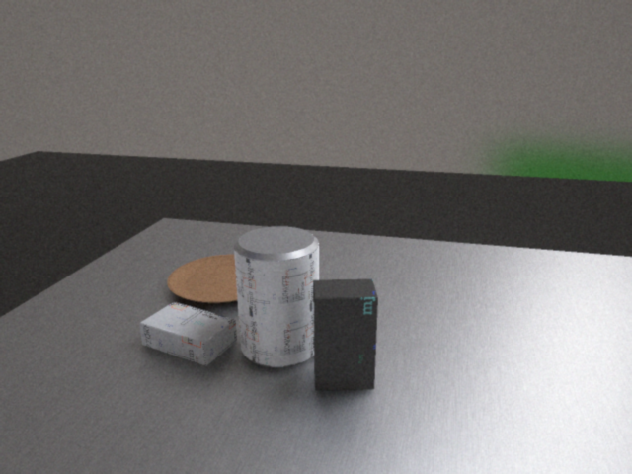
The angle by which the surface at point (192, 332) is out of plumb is 89 degrees.
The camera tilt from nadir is 69 degrees.
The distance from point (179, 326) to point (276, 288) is 12 cm.
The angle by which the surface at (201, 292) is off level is 1 degree.
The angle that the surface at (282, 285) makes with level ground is 90 degrees.
